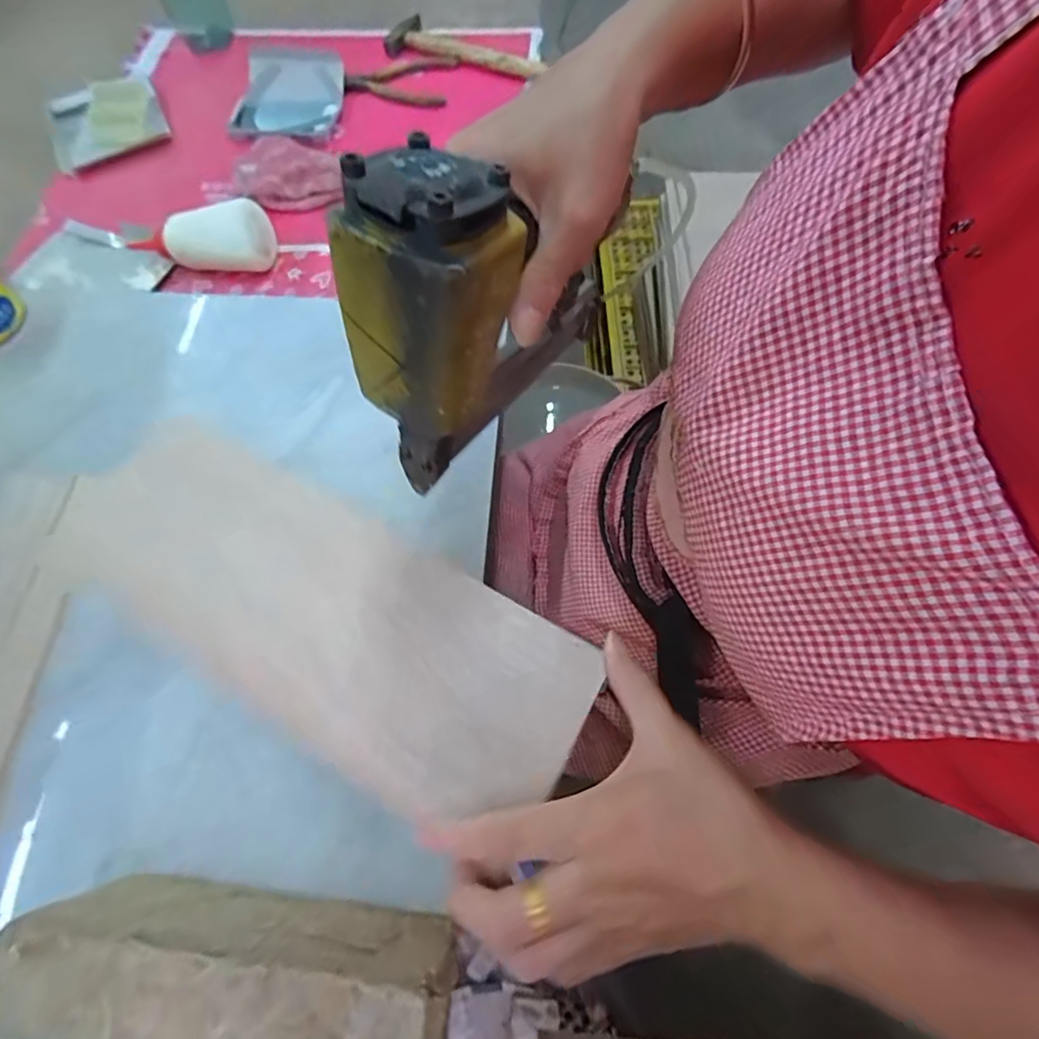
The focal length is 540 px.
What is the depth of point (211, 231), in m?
0.528
